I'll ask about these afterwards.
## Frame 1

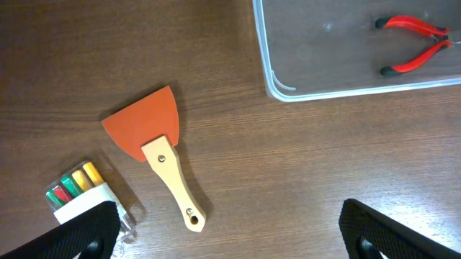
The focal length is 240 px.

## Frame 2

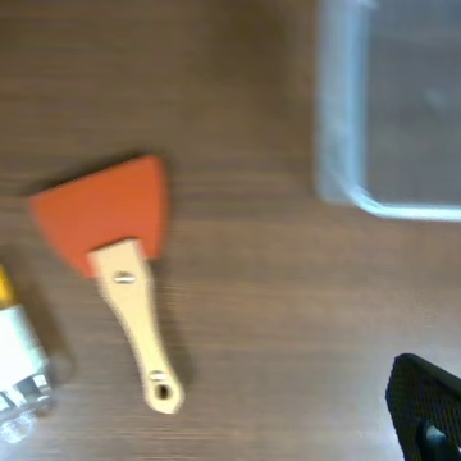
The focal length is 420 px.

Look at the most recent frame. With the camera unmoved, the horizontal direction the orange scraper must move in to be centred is right.
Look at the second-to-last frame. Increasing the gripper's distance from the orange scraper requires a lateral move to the right.
